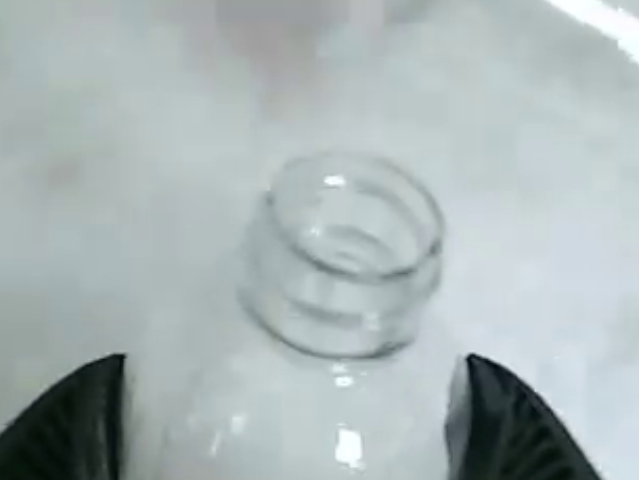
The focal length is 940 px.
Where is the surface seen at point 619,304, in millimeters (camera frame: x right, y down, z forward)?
(51, 11, 161)

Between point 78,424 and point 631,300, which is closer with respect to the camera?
point 78,424

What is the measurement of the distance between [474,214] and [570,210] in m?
0.015

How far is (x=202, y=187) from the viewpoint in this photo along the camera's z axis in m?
0.150

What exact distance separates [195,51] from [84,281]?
0.046 metres

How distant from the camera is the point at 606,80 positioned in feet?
0.464

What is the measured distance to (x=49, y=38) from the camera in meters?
0.138

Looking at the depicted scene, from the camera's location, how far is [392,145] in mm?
146

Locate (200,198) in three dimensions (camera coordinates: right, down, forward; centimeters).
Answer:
(-1.9, -0.7, 15.1)

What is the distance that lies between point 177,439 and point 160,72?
0.176 ft

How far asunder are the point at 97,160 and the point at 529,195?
0.068 meters

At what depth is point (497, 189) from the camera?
15.0cm

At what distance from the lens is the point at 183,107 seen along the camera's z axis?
144mm

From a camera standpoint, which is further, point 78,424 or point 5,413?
point 5,413

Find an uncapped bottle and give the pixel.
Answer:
[336,273]

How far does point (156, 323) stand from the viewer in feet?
0.537

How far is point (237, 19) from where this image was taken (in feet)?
0.449
